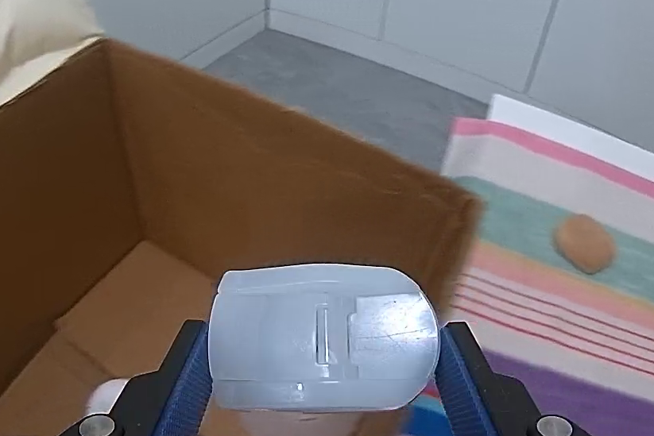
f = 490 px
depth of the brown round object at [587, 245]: 42.1 centimetres
